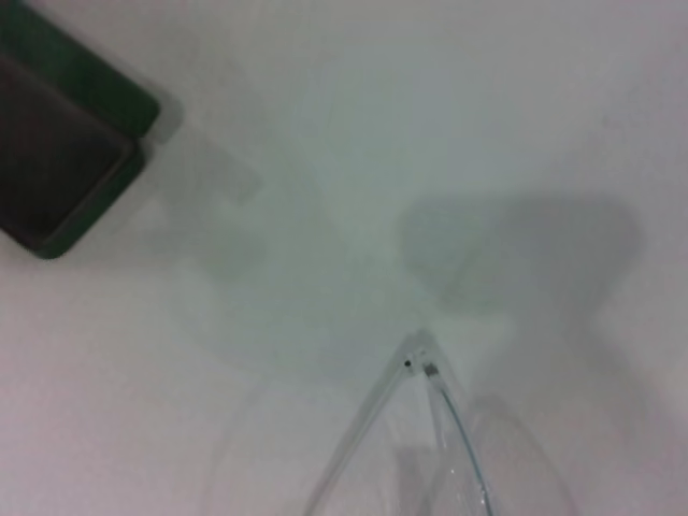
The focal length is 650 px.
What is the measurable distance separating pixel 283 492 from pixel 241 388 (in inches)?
1.72

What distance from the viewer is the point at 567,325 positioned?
280 millimetres

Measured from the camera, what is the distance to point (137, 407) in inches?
10.27

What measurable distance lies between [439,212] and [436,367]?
0.228ft

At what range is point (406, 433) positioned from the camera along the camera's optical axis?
0.863ft

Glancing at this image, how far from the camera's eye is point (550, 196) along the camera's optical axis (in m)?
0.297

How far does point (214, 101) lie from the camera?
30.2 centimetres

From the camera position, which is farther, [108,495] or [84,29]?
[84,29]

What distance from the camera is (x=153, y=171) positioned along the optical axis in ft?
0.954

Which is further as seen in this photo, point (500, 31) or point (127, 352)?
point (500, 31)

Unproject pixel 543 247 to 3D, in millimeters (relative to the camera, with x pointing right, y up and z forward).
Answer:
(85, 5, 290)

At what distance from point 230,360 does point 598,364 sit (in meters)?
0.154

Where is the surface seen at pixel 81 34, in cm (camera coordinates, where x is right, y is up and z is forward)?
(-12.7, 10.6, 30.9)

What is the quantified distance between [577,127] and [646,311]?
0.297 ft

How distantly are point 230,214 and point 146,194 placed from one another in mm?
38

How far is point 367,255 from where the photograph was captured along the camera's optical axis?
0.934 ft

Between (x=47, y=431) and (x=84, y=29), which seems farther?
(x=84, y=29)

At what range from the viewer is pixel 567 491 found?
10.26 inches

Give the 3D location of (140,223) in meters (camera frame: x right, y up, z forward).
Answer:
(-0.092, 0.016, 0.284)

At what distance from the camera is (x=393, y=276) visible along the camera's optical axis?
0.926 ft
